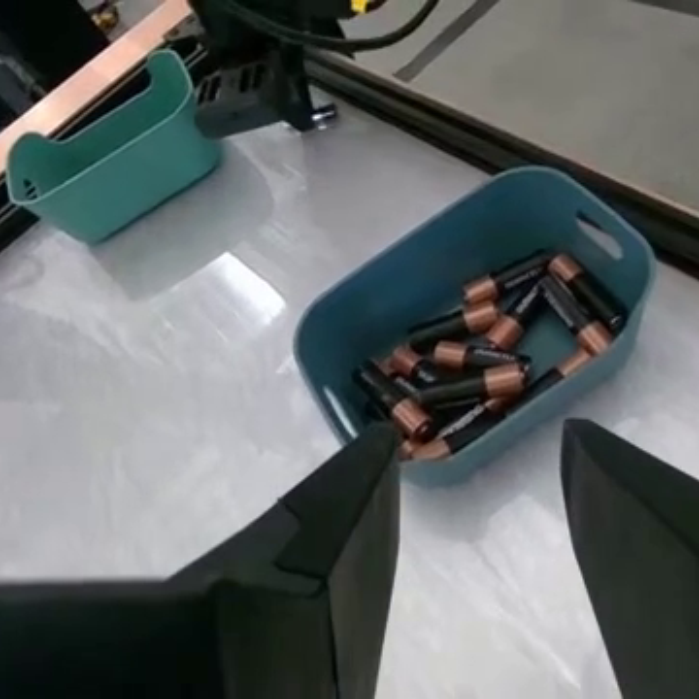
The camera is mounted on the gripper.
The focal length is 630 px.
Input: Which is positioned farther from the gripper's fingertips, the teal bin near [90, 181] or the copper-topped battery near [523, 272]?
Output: the teal bin
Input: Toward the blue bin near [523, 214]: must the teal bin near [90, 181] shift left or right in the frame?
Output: right
